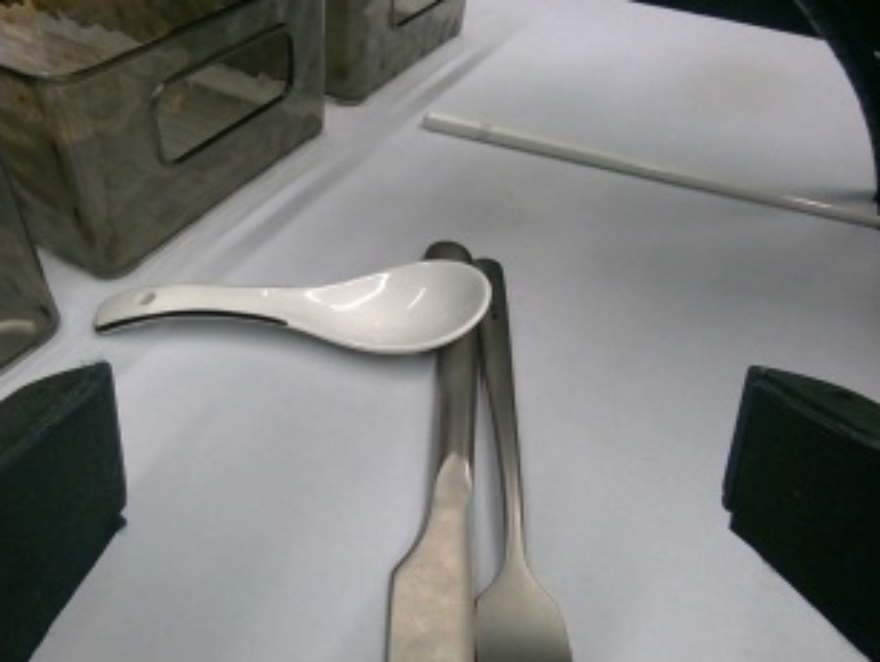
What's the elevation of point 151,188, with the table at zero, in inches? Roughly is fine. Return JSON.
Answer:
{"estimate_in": 1}
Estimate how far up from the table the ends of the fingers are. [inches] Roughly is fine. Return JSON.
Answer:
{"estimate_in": 3}
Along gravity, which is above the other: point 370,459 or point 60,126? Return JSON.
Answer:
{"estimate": "point 60,126"}
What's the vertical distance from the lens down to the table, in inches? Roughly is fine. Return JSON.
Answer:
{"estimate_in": 6}
